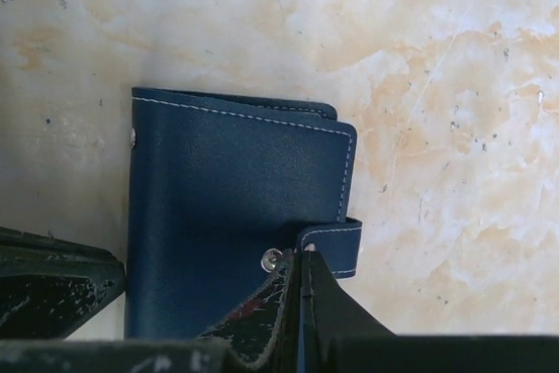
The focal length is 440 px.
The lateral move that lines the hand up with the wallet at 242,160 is twenty-one millimetres to the left.
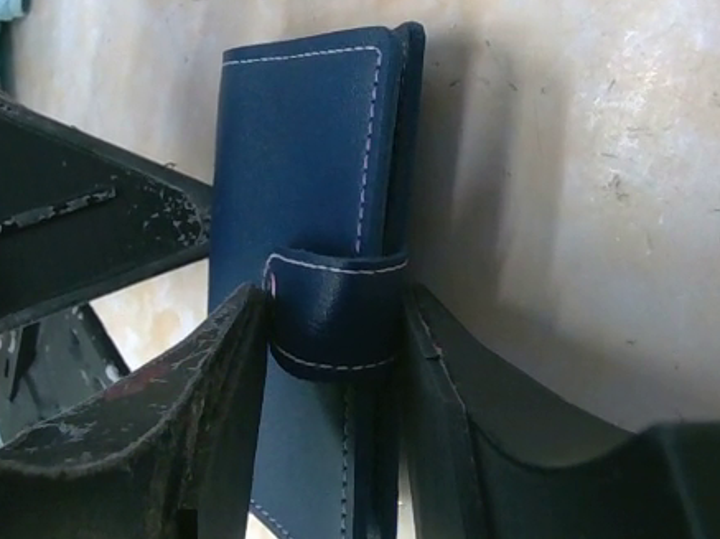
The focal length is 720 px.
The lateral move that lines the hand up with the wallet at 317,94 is three millimetres to the left.
